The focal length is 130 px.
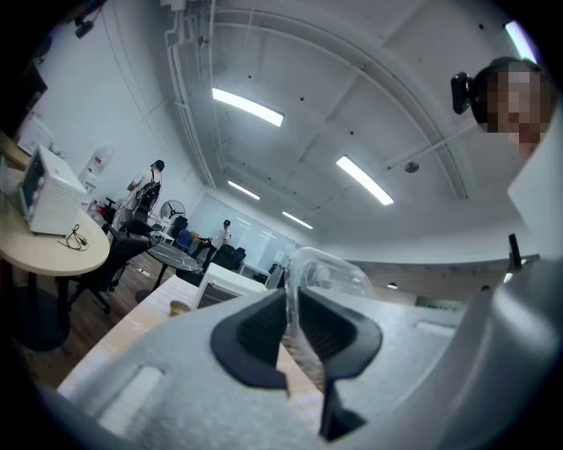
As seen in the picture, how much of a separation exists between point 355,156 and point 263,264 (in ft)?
14.972

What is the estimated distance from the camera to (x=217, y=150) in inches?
147.48

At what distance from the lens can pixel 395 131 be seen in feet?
5.129

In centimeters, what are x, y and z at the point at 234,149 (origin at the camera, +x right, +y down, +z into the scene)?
(-172.6, -236.5, 383.8)

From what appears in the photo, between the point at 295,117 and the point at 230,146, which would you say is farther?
the point at 230,146

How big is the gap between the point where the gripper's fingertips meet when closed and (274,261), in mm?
5227

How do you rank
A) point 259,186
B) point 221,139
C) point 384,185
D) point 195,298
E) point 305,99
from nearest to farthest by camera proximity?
1. point 195,298
2. point 305,99
3. point 384,185
4. point 221,139
5. point 259,186

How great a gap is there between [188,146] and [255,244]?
3942 mm

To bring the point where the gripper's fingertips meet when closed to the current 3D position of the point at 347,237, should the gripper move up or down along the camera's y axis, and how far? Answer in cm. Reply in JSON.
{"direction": "down", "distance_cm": 51.6}

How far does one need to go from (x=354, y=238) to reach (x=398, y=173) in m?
2.646

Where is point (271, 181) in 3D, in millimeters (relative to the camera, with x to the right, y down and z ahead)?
(-596, -1519, 4777)

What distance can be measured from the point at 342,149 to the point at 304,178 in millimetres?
1603

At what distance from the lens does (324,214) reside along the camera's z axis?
541.0cm

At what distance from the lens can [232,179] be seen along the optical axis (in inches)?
201.96

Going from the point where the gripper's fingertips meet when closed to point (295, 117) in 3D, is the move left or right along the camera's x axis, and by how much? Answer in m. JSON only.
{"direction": "right", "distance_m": 0.141}

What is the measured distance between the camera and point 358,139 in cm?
207.1

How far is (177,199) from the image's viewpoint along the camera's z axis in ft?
11.308

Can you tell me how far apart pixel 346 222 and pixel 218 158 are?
5.468 metres

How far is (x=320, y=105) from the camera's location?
1782mm

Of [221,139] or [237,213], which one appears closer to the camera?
[221,139]

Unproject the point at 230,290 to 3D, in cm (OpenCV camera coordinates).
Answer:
(-29.7, 36.0, 62.2)

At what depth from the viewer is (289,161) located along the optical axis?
3458 millimetres

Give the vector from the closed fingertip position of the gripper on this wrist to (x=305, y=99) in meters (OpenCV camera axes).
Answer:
(0.304, -2.167, 1.677)

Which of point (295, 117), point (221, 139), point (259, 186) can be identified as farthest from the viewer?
point (259, 186)

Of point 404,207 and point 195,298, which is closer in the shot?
point 195,298

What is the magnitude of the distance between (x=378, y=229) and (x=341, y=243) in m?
1.568

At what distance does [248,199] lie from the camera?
17.224 feet
